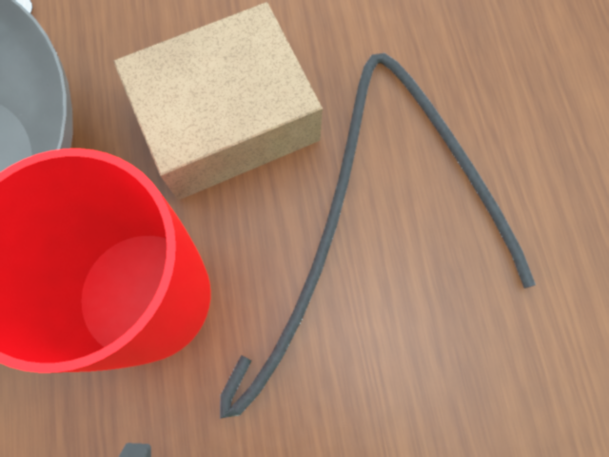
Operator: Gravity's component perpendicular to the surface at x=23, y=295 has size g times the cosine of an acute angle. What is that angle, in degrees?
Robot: 87
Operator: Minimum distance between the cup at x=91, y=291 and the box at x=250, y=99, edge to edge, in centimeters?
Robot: 1.8
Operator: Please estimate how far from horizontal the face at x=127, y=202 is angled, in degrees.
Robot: 87
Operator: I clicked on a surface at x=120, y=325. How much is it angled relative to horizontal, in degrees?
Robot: 0
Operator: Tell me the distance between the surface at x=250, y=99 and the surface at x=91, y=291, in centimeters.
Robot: 13.0
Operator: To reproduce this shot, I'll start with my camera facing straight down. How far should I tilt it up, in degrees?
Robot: 16
